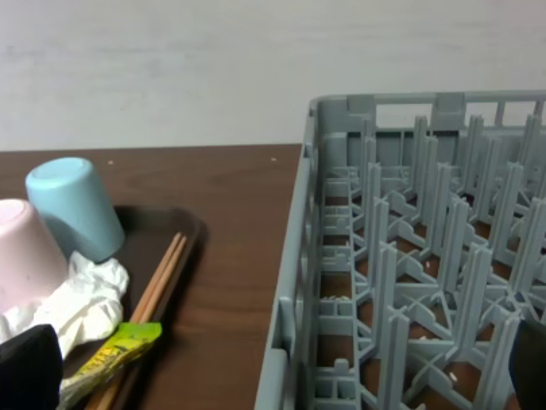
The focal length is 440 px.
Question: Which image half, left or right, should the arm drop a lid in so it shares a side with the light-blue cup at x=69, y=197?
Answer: left

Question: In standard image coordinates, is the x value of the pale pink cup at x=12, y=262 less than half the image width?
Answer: yes

